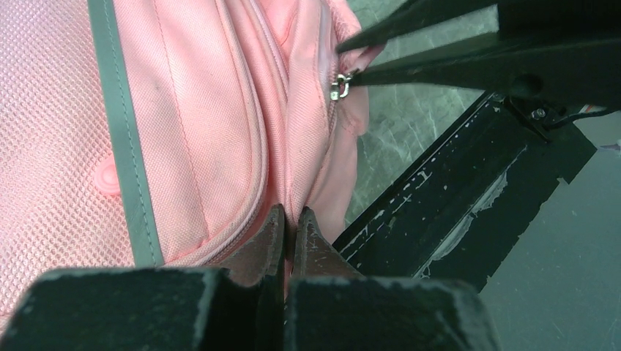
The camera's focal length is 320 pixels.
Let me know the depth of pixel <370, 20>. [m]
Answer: 0.351m
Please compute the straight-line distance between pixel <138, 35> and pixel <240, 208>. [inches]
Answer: 3.6in
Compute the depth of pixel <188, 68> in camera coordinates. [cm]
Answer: 14.4cm
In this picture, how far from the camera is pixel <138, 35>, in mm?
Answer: 142mm
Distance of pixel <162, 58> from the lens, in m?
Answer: 0.143m
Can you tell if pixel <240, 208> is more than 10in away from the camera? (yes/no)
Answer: no
